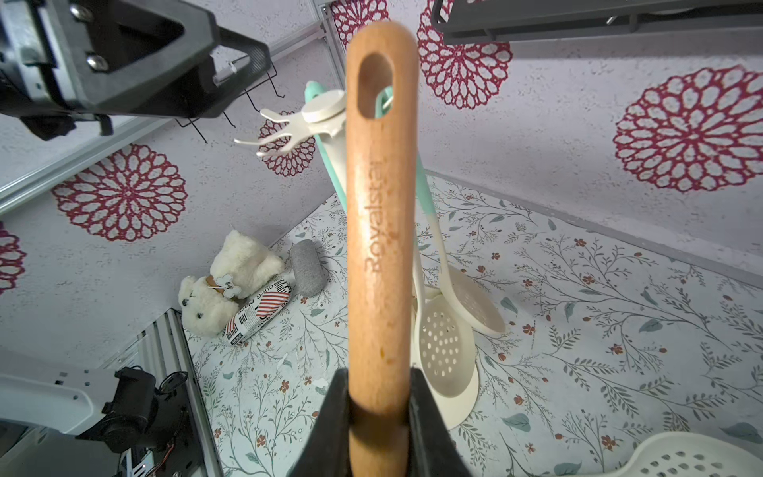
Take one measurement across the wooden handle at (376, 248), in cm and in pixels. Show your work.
Actual size ≈ 1.7 cm
Edge pixels: (348, 248), (411, 249)
Size in the image = √((411 - 348)² + (249 - 248)²) = 63 px
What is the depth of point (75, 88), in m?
0.137
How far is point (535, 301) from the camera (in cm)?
45.2
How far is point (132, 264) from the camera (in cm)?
63.1
